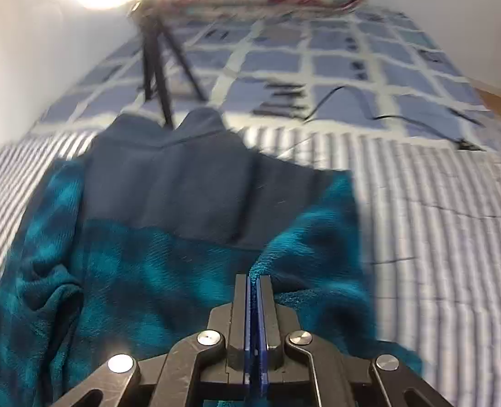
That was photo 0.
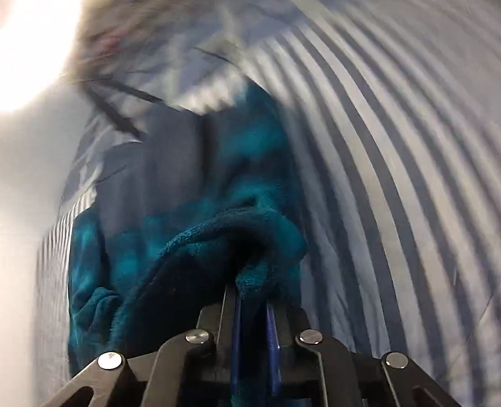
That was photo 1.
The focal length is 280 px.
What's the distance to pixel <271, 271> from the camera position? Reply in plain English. The distance from the camera to pixel <271, 271> comes out to 4.3 inches.
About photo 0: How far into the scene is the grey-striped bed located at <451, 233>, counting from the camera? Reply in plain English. The distance from the camera to the grey-striped bed located at <451, 233> is 9.6 inches.
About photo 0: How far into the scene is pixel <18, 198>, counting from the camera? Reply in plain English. The camera sees pixel <18, 198> at a depth of 12.7 inches.
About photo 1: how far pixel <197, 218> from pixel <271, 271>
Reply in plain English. Pixel <271, 271> lies at a distance from pixel <197, 218> of about 6.1 inches.
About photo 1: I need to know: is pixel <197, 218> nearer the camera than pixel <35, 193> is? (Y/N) Y
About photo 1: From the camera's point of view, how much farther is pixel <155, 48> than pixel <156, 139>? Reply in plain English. Along the viewing axis, pixel <155, 48> lies beyond pixel <156, 139> by 13.0 inches.
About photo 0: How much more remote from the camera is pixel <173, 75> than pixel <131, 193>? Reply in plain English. From the camera, pixel <173, 75> is more distant than pixel <131, 193> by 7.7 inches.
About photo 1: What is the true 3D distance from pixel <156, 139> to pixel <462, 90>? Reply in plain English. The segment joining pixel <156, 139> and pixel <462, 90> has a length of 13.2 inches.
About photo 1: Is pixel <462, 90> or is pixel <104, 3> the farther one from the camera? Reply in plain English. Of pixel <462, 90> and pixel <104, 3>, the one farther from the camera is pixel <104, 3>.
